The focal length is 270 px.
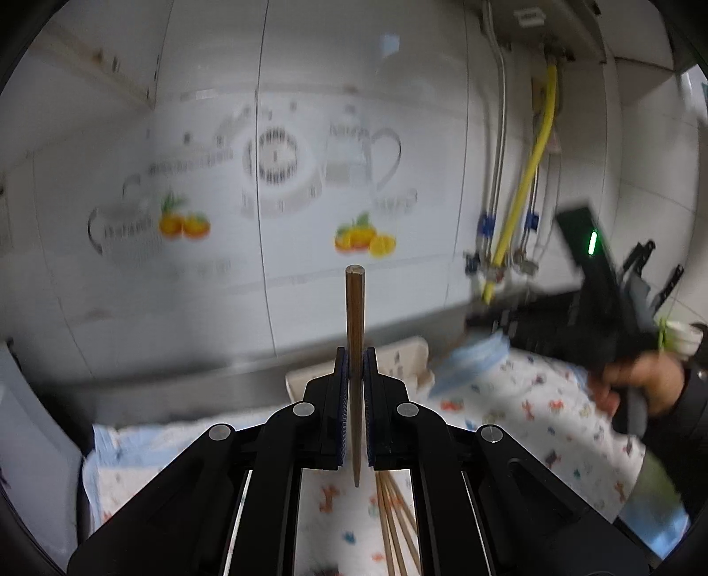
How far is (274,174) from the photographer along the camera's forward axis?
0.966 feet

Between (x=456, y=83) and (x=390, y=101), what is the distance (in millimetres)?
144

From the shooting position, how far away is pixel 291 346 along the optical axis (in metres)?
0.41

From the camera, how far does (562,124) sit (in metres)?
0.41

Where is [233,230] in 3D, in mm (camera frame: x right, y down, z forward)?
(-148, -68, 301)

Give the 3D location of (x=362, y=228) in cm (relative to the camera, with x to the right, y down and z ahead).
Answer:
(0.7, -8.1, 37.6)

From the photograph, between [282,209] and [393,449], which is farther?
[282,209]

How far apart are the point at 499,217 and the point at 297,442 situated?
0.55 meters

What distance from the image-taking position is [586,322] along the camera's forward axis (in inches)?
5.36

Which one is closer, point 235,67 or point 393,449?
point 393,449

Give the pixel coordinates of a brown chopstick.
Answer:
(354,310)

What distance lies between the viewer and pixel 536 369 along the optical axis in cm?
49.7

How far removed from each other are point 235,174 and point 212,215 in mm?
54

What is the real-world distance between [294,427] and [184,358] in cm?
35.8

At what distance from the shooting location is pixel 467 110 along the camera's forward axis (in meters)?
0.36

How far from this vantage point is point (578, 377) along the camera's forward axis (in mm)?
443

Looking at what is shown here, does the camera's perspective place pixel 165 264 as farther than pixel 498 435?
Yes

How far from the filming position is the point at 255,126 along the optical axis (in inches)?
10.19
